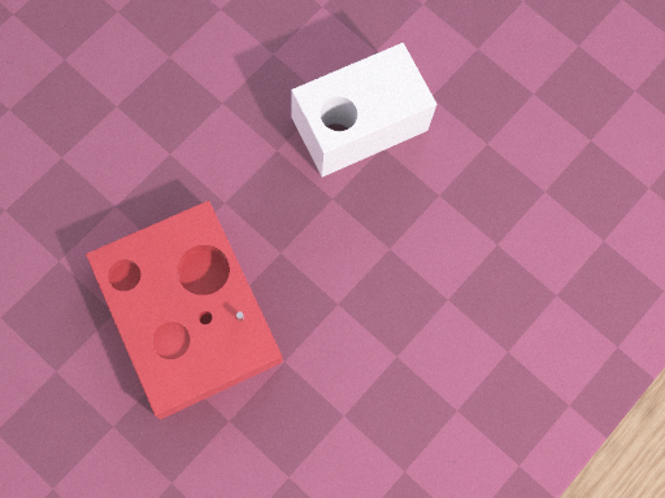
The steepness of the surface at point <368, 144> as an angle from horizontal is 90°.
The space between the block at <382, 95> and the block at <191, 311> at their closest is 3 inches.
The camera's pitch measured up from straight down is 16°.
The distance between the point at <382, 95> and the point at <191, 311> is 7 inches.
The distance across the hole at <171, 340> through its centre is 1 inch.
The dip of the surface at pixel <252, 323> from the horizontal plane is 0°.
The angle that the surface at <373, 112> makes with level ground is 0°.
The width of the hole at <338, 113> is 1 inch.
